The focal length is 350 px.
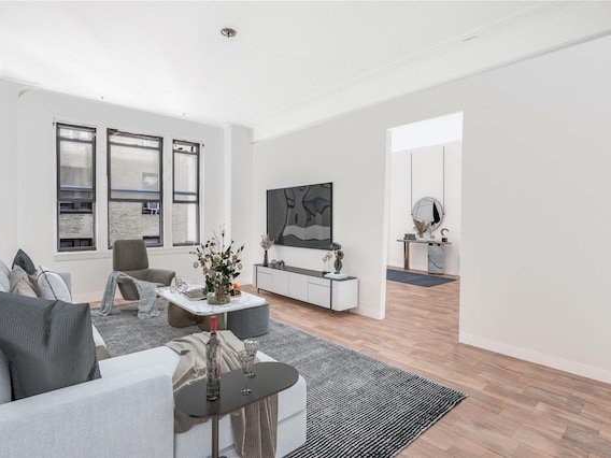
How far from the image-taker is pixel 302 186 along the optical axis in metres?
5.65

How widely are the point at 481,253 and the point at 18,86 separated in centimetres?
610

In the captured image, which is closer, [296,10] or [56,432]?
[56,432]

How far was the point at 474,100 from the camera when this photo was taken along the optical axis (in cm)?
362

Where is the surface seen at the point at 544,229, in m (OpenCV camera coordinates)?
(2.17, 0.00, 3.18)

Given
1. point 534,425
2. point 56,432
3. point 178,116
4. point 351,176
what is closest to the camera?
point 56,432

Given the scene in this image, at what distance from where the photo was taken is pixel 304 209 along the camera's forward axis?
18.5 feet

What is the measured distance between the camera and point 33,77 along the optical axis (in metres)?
4.56

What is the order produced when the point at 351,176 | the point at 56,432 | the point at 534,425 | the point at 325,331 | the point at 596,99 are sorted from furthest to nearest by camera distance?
the point at 351,176
the point at 325,331
the point at 596,99
the point at 534,425
the point at 56,432

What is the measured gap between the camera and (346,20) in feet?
10.3

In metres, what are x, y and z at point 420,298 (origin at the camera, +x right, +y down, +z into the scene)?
(1.87, 1.13, 5.76)

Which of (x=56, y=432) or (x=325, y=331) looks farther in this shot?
(x=325, y=331)

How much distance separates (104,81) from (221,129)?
241 cm

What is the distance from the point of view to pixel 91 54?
3.83 meters

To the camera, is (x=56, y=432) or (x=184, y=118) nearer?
(x=56, y=432)

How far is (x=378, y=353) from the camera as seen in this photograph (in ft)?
11.4

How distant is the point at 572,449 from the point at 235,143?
20.1 ft

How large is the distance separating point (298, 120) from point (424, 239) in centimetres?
440

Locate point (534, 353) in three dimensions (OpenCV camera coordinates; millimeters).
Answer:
(2108, 1144, 3235)

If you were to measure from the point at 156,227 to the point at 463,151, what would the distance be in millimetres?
4969

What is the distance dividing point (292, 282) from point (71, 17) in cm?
394

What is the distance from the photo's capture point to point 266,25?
324 centimetres

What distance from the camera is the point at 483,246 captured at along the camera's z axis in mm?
3616
